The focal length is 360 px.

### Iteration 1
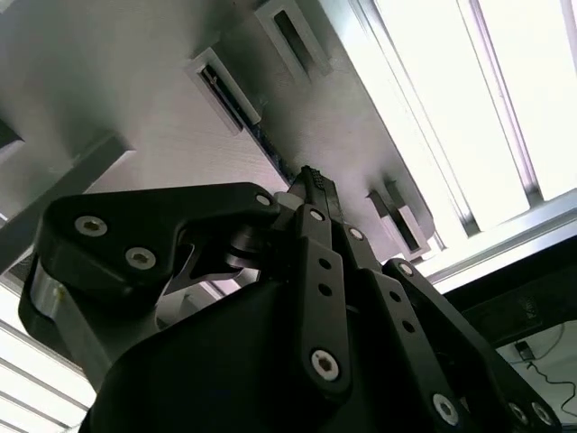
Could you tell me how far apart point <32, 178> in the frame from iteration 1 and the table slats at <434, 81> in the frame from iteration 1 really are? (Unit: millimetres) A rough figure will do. About 217 millimetres

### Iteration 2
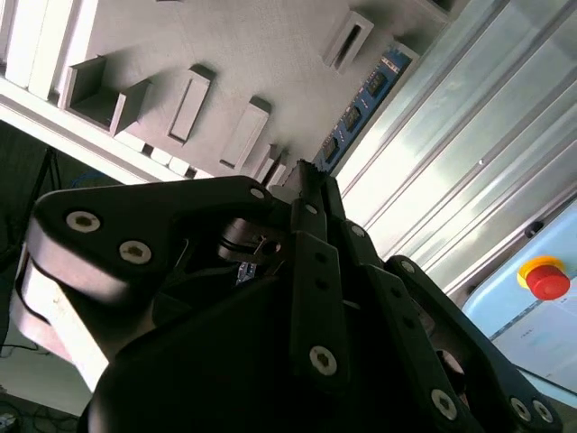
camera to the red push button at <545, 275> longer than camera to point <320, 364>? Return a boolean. True
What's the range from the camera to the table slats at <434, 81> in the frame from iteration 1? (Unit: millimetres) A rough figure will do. About 175 millimetres
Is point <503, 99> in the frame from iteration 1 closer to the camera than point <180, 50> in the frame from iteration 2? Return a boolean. True
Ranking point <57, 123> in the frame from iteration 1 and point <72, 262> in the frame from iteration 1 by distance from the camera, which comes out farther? Point <57, 123> in the frame from iteration 1
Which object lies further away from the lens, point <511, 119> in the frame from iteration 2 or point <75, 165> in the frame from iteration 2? Point <75, 165> in the frame from iteration 2
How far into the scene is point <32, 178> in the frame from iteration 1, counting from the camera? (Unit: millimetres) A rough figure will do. About 192 millimetres
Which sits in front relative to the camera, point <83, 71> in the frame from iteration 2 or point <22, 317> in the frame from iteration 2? Point <22, 317> in the frame from iteration 2
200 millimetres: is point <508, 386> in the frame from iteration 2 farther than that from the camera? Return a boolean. False
